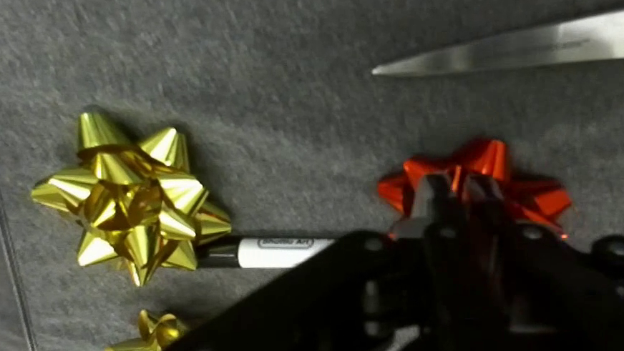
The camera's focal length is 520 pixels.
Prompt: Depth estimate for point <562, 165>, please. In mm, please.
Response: The range from the camera to point <562, 165> is 180 mm.

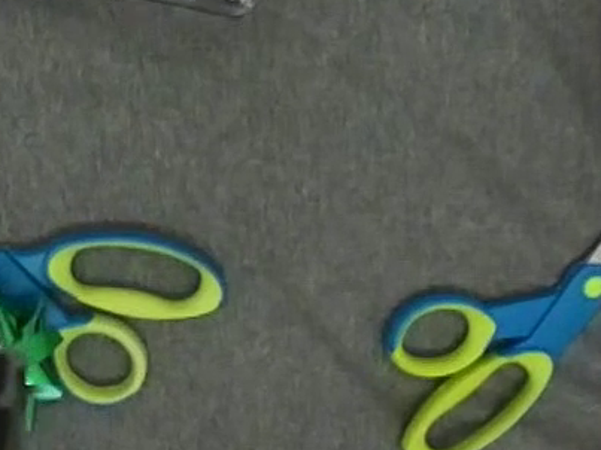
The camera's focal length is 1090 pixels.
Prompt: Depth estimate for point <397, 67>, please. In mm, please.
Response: The range from the camera to point <397, 67> is 480 mm.

